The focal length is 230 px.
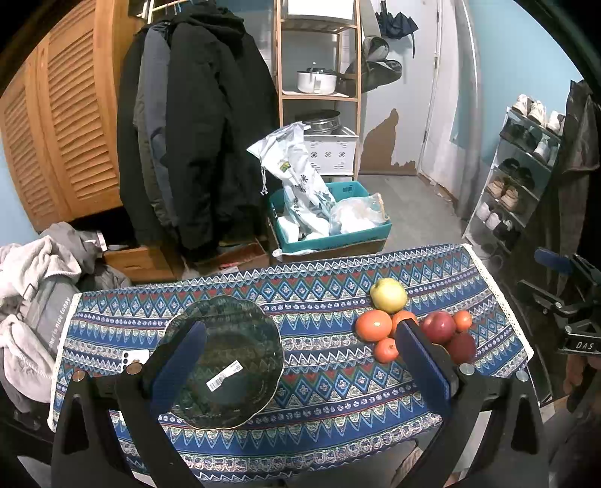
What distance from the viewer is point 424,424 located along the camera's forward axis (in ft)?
0.82

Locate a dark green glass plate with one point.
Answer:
[225, 360]

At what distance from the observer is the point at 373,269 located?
0.51 meters

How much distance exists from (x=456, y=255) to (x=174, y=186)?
0.79 metres

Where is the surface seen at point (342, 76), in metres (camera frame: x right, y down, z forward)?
(0.170, -0.693, 0.694)

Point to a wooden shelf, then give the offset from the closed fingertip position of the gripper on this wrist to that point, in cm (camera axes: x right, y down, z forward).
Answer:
(319, 97), offset (7.4, -58.3, 54.3)

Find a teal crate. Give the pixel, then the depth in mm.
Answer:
(331, 225), 698 mm

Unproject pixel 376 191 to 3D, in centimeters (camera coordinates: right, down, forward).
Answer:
(56.0, -45.0, 156.7)

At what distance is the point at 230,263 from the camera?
87.2 cm

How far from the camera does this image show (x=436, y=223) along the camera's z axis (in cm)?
131.3

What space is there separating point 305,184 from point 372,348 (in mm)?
516

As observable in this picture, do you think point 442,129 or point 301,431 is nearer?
point 301,431

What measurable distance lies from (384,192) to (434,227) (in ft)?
1.52

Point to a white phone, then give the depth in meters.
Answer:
(134,357), 0.349 meters

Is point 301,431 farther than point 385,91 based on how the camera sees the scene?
No

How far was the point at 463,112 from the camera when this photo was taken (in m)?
1.13

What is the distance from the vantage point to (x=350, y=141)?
2.485ft

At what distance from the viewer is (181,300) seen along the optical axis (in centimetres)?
44.9

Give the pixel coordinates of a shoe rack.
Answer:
(518, 180)

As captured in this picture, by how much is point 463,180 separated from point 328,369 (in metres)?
1.58

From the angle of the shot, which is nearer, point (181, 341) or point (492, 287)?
point (181, 341)

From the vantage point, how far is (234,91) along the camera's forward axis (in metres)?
0.49
